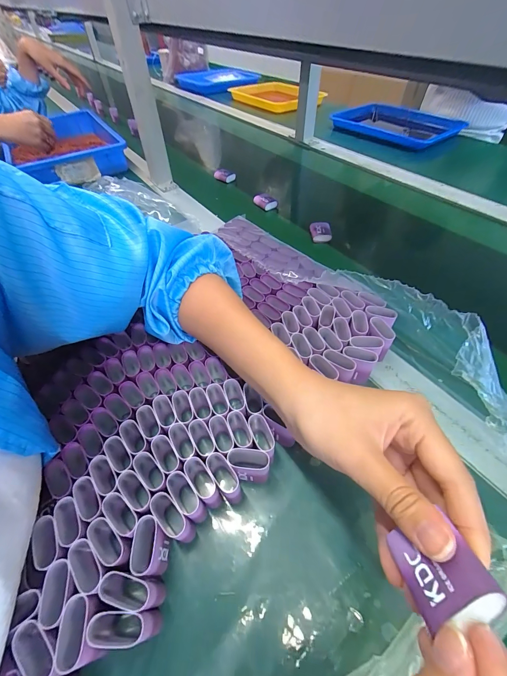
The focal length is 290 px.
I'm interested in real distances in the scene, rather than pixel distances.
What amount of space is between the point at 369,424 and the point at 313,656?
0.555 ft

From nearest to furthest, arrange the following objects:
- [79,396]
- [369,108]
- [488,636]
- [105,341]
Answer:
[488,636], [79,396], [105,341], [369,108]

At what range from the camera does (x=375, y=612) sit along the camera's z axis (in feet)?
0.672

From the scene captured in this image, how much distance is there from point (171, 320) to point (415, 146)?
0.883m

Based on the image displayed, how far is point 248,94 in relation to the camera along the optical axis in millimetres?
1154

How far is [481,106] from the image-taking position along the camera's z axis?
38.81 inches

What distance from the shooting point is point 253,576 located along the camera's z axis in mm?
228

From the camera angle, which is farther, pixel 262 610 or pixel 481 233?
pixel 481 233

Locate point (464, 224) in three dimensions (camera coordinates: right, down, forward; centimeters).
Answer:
(44.3, -23.8, 61.1)

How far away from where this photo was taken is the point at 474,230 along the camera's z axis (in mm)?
619

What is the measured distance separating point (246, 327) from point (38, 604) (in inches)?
9.06

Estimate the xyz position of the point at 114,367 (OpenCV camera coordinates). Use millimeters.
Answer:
(-148, 32, 312)

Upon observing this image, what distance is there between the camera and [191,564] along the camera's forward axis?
0.759 ft

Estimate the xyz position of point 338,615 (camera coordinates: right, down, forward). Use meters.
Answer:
(0.060, 0.197, 0.207)

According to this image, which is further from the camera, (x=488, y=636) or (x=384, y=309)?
(x=384, y=309)

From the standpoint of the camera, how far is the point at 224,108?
109.6 centimetres

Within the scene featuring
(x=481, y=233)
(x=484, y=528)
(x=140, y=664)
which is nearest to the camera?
(x=484, y=528)

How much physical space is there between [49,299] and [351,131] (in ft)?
3.251

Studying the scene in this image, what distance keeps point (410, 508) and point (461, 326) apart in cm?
23.6

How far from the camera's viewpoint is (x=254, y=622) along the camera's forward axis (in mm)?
211

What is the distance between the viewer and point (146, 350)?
32.3 cm

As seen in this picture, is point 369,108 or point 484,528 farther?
point 369,108

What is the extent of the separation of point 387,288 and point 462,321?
87 millimetres
